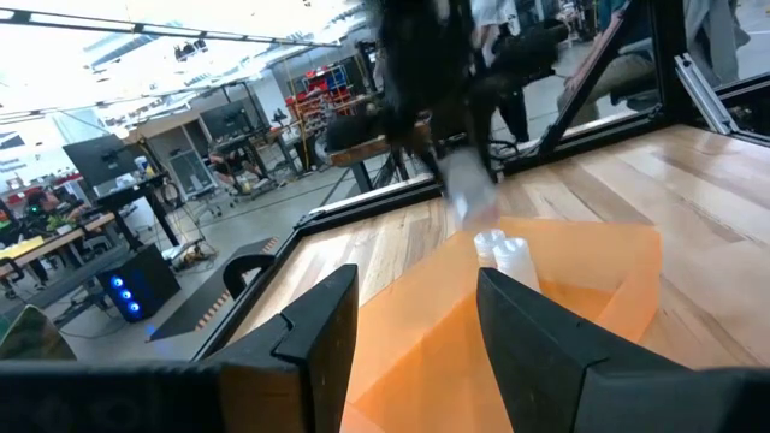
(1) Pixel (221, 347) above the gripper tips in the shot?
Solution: No.
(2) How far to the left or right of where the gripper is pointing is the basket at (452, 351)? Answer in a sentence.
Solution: The horizontal offset in the image from the tool tip to the basket at (452, 351) is 5.1 cm to the right.
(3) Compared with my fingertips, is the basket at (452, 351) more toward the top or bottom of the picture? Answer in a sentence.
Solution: The basket at (452, 351) is closer to the bottom edge than the fingertips.
